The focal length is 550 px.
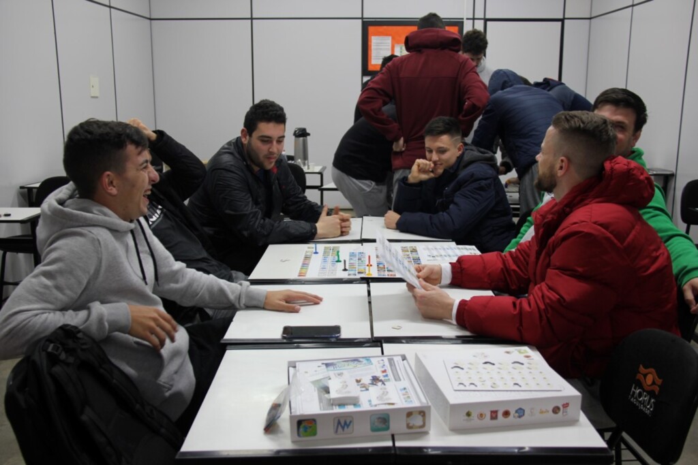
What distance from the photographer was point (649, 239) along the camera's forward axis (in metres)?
1.47

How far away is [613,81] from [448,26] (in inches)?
73.3

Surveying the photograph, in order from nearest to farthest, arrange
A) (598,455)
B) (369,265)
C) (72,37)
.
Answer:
(598,455)
(369,265)
(72,37)

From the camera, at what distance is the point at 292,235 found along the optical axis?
2568 mm

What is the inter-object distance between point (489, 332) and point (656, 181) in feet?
12.5

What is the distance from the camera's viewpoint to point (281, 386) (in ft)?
4.00

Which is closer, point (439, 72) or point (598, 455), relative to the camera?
point (598, 455)

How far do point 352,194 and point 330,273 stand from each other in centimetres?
175

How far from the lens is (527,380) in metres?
1.10

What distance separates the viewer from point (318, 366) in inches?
45.6

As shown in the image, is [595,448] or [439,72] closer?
[595,448]

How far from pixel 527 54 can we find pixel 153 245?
5.72 metres

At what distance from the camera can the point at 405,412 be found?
1006mm

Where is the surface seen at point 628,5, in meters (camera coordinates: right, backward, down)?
(2.65, -5.22, -2.15)

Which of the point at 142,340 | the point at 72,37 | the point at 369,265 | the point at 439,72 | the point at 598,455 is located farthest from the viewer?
the point at 72,37

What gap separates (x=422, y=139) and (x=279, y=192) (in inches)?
37.7

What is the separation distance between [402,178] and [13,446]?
7.32 feet

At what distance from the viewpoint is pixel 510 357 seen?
121cm

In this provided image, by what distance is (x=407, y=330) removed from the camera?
1500 mm

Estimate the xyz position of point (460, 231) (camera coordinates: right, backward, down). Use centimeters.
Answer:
(53, -262, 0)

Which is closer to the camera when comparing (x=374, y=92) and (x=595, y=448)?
(x=595, y=448)

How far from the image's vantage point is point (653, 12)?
15.4 feet

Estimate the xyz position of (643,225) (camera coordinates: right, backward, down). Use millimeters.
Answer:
(789, -1476, -20)
